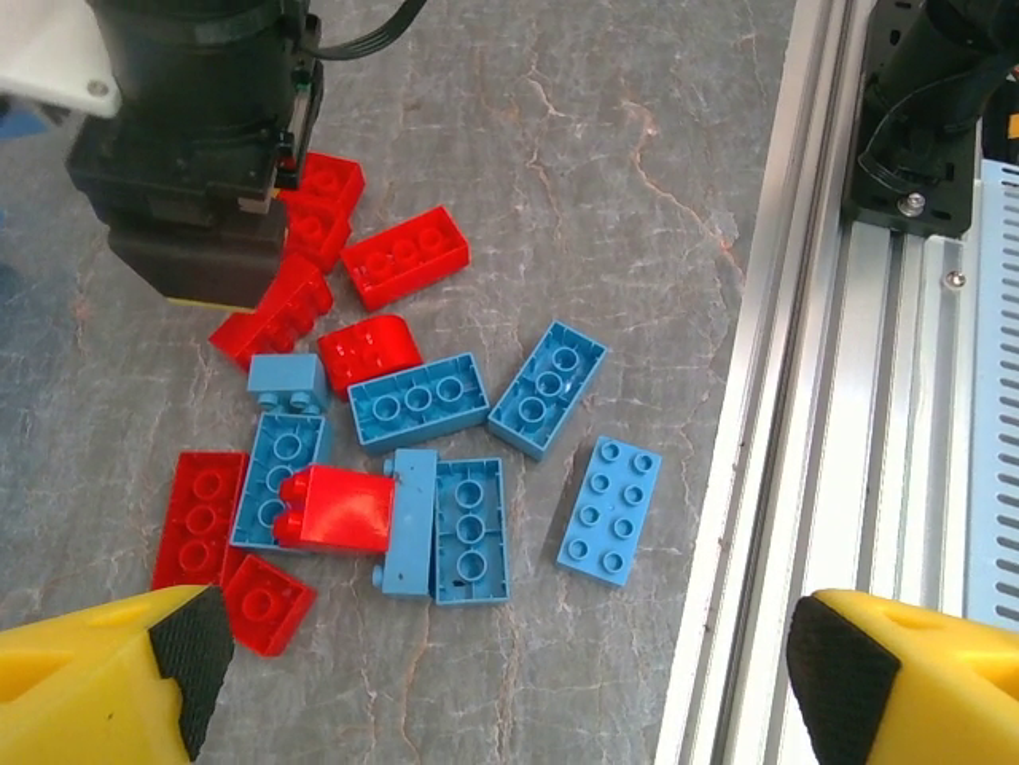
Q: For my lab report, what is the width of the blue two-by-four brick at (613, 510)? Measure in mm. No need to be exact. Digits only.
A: 32
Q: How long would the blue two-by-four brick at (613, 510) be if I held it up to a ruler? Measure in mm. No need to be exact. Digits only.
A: 64
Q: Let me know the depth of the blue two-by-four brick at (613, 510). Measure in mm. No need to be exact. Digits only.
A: 286
